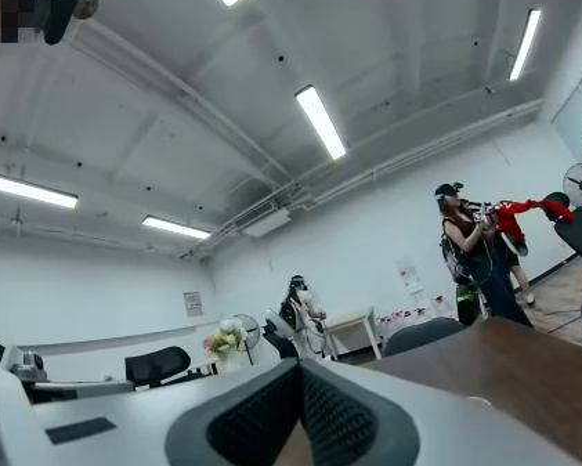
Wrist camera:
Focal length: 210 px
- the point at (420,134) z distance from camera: 312.4 centimetres.
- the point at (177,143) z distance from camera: 246.9 centimetres.
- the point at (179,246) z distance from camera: 405.5 centimetres.
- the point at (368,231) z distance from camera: 342.0 centimetres.
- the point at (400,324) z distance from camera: 257.0 centimetres.
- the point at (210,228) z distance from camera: 394.9 centimetres.
